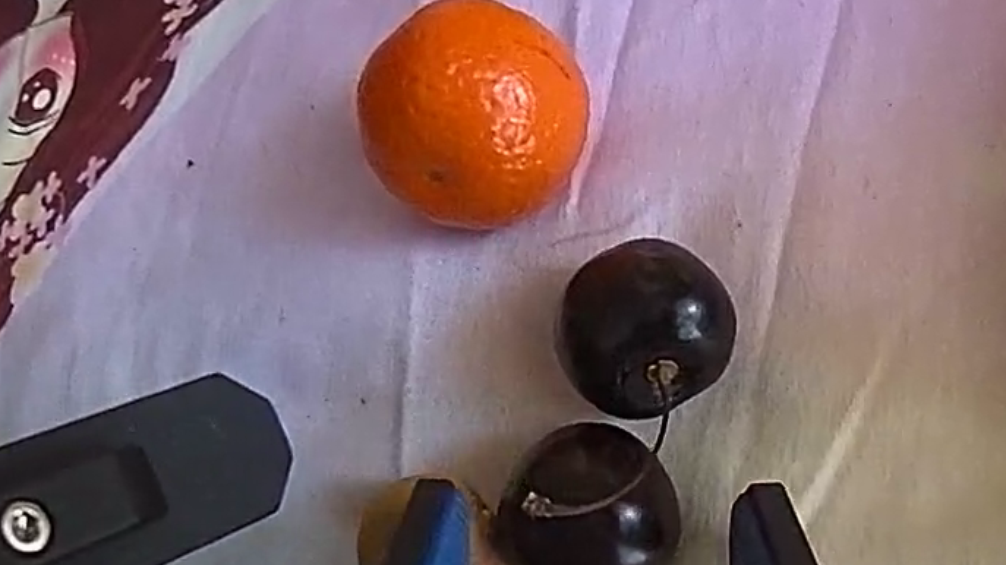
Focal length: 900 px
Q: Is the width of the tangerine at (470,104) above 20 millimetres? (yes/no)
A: Yes.
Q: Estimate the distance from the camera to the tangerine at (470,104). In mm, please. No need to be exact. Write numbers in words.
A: One hundred thirty-six millimetres.
